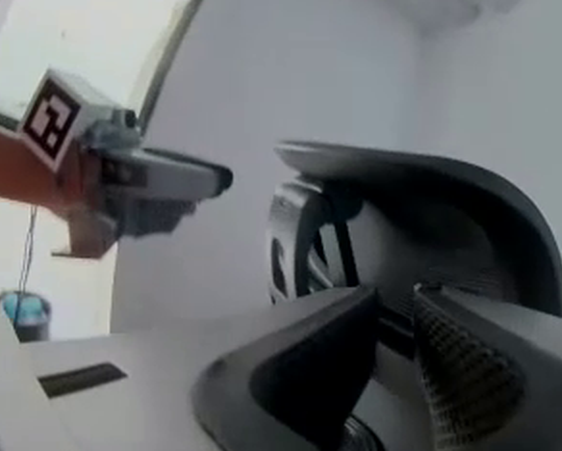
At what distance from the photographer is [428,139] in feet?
3.928

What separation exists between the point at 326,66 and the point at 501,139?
804mm

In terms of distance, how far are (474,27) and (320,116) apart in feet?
2.879

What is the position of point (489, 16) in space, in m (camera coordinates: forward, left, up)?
(0.851, -0.904, 0.935)

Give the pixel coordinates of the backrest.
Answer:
(437, 201)

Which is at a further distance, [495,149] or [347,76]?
[347,76]

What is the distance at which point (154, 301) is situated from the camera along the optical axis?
3.420 ft

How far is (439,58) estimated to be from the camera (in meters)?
1.109

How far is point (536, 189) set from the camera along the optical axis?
2.554ft

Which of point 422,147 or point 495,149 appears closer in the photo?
point 495,149

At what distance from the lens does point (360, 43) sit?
110.6cm

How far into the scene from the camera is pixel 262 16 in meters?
0.930

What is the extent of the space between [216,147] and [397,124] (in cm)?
87.7

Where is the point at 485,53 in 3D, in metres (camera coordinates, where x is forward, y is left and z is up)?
(0.894, -0.865, 0.733)

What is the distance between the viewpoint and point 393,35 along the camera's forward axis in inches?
45.68

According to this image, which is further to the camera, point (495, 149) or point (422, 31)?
point (422, 31)

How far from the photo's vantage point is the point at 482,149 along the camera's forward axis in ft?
3.149

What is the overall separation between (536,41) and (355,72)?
825mm
